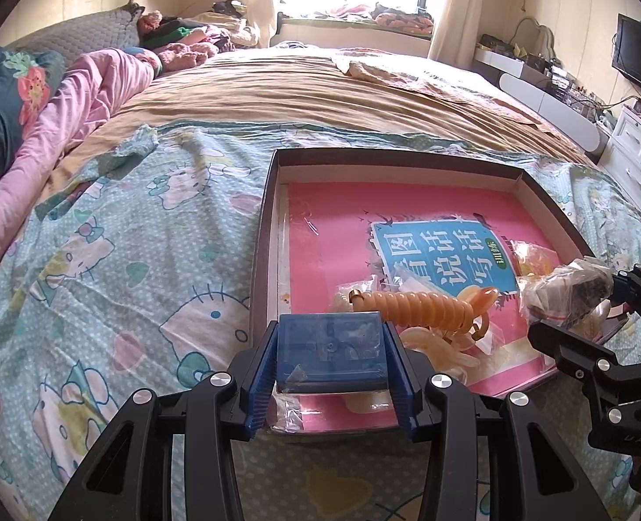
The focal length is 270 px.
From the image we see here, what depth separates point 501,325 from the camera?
158 millimetres

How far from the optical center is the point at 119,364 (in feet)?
0.430

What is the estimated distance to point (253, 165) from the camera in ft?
0.928

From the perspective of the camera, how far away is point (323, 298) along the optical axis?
0.566 feet

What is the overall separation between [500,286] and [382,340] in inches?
5.77

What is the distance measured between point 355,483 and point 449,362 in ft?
0.263

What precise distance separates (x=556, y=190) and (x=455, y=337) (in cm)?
36.9

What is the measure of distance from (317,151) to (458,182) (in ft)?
0.523

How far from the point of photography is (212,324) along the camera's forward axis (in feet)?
0.506

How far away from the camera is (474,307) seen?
0.123 m

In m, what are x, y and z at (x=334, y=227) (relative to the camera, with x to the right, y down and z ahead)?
(0.012, -0.027, 0.216)

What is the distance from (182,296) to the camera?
0.547 ft

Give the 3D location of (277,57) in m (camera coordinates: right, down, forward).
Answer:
(-0.191, -0.859, 0.897)

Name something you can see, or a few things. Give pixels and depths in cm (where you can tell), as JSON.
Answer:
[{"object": "shallow brown tray", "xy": [395, 163], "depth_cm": 25.0}, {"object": "teal cartoon-cat bedsheet", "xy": [110, 257], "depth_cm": 19.1}, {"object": "tan blanket", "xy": [308, 94], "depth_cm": 48.4}, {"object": "pink book", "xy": [418, 203], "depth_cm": 24.3}, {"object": "orange spiral hair clip", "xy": [423, 310], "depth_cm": 12.1}, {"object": "bag", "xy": [566, 288]}]

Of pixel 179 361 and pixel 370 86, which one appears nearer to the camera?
pixel 179 361

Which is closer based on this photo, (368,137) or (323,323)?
(323,323)

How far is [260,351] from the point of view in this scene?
0.302ft

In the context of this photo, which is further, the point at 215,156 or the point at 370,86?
the point at 370,86
